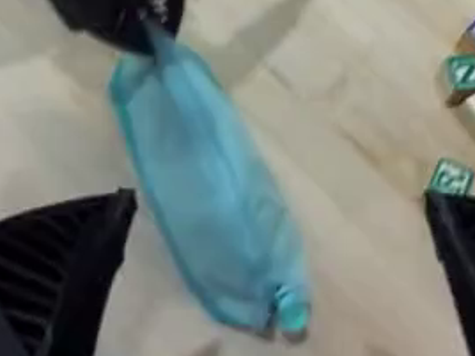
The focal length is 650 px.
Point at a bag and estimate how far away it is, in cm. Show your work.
Position in the image: (210, 186)
Opposite edges: (150, 57), (272, 325)
Span in the image = sqrt((272 - 150)**2 + (325 - 57)**2) = 294 px
Physical span ~ 20.5 cm
Depth = focal length * physical span / span in the image = 650 * 20.5 / 294 = 45.3 cm
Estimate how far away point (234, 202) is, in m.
0.415
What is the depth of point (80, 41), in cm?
52.8
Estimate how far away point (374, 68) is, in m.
0.546
